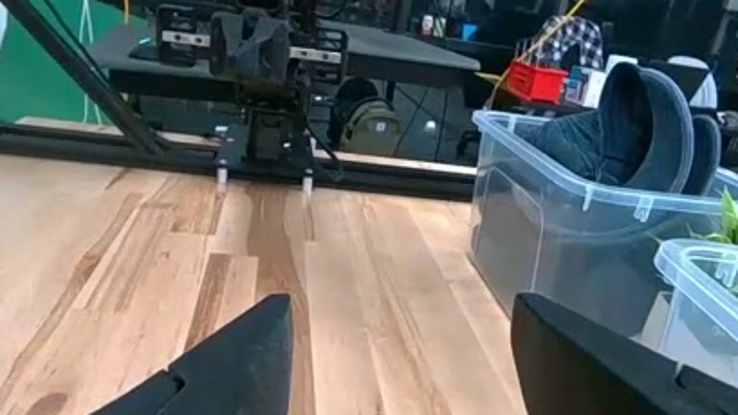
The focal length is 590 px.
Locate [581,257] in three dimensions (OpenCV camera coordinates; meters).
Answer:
(0.152, 0.035, 0.418)

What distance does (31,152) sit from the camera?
27.79 inches

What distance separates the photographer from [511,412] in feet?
1.27

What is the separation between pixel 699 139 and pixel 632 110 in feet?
0.33

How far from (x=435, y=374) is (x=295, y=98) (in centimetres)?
41.5

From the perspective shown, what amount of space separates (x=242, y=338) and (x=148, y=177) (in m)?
0.67

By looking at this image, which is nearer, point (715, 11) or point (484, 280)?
point (484, 280)

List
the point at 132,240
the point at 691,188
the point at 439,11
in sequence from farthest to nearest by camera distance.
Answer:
1. the point at 439,11
2. the point at 132,240
3. the point at 691,188

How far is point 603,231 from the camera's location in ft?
1.31

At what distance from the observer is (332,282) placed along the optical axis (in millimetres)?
522

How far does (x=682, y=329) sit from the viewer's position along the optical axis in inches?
10.52

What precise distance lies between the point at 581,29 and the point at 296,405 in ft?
10.39

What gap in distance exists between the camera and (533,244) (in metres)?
0.46

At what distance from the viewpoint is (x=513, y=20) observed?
3571 millimetres

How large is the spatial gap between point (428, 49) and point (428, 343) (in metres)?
1.04

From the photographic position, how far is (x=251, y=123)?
73.0 cm

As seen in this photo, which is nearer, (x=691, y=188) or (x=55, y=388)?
(x=55, y=388)

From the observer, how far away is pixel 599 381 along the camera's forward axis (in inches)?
2.98

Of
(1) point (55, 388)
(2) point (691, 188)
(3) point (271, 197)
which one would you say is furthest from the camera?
(3) point (271, 197)

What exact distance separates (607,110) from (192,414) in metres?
0.53

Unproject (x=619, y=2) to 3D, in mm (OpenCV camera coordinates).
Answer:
(1544, -1263, 3620)

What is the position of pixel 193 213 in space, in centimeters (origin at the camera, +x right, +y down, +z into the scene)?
(-18.7, 0.7, 61.8)

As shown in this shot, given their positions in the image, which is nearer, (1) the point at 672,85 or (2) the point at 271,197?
(1) the point at 672,85
